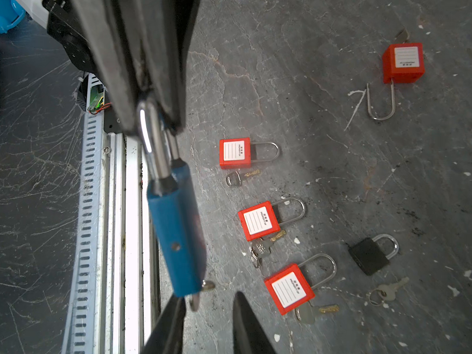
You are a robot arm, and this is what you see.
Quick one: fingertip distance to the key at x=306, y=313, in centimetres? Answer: About 22.0 cm.
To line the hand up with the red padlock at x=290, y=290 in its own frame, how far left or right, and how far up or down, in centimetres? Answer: In the gripper's frame, pointing the fingers straight at the red padlock at x=290, y=290 calls for a shift of 10.0 cm right and 12.8 cm down.
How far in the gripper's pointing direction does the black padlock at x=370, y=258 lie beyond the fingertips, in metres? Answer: 0.117 m in the pointing direction.
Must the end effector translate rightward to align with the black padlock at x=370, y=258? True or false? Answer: True.
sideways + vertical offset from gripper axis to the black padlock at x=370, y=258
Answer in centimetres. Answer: Move the gripper 19.5 cm right and 9.7 cm down.
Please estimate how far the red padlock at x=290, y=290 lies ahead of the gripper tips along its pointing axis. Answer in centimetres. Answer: Around 10.1 cm to go.
